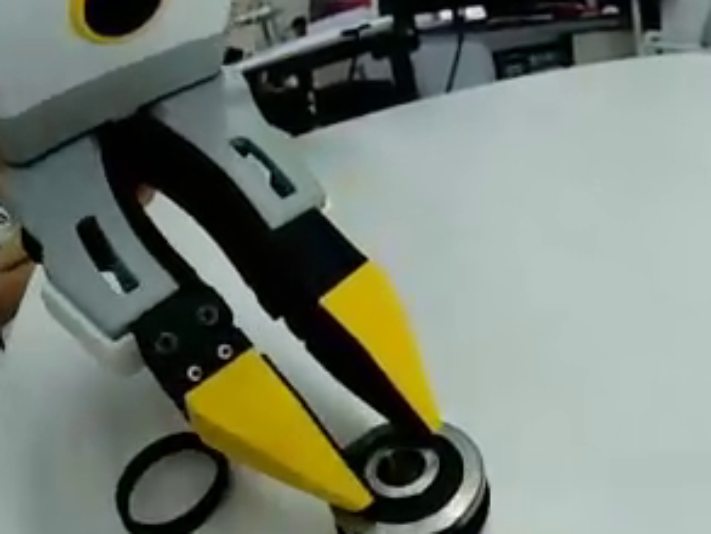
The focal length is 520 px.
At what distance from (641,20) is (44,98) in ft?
7.873

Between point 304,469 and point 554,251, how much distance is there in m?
0.184

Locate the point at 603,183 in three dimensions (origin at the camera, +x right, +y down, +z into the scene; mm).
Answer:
(162, -57, 308)

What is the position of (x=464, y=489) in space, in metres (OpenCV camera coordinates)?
(0.026, 0.055, 0.116)

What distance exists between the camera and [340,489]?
0.111 m

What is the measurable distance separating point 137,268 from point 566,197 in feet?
0.854

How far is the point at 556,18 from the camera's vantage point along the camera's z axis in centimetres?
179.3

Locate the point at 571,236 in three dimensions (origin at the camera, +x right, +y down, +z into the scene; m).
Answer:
(0.114, -0.017, 0.255)

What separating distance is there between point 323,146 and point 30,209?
44.2 cm

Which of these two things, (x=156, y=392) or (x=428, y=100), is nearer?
(x=156, y=392)

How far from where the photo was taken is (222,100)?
0.154m

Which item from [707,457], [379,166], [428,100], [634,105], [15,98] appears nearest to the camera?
[15,98]

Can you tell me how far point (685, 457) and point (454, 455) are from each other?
0.236 ft

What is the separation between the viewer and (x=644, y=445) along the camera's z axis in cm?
13.1

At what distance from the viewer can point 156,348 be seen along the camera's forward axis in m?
0.112

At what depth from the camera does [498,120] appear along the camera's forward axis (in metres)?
0.497

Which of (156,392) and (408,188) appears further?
(408,188)

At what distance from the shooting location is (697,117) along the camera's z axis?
412 millimetres

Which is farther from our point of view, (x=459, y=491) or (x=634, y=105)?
(x=634, y=105)

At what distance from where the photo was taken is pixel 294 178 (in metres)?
0.146

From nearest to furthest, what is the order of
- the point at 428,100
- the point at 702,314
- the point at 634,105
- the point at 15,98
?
the point at 15,98 < the point at 702,314 < the point at 634,105 < the point at 428,100

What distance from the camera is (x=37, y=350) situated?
27.9 centimetres

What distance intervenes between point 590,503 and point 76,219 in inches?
6.21
